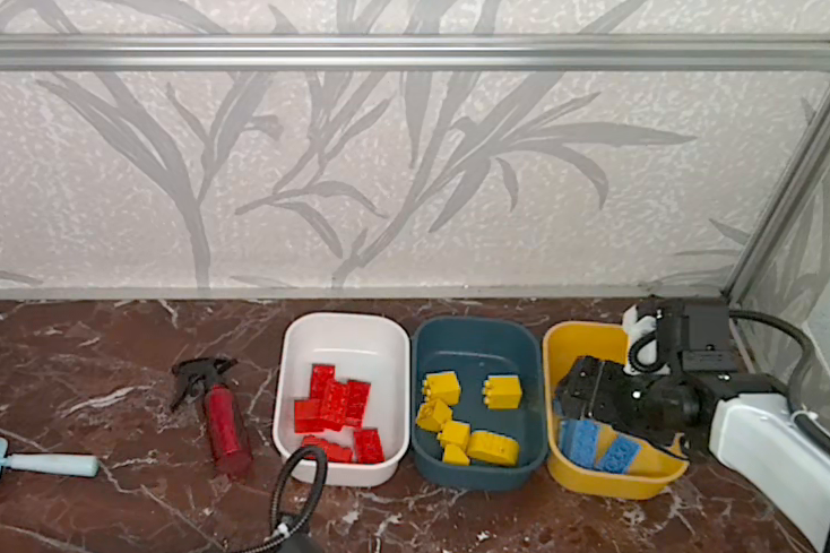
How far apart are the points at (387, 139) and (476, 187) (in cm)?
15.0
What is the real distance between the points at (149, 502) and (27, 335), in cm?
34.3
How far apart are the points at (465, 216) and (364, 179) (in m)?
0.161
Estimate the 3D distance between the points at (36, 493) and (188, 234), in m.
0.420
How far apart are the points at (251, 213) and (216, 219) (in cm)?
5.2
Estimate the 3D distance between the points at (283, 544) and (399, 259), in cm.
65.6
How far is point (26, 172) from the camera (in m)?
1.106
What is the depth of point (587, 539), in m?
0.980
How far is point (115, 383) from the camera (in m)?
1.126
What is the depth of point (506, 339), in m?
1.094
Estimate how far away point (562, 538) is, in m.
0.983
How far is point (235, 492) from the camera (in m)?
1.021
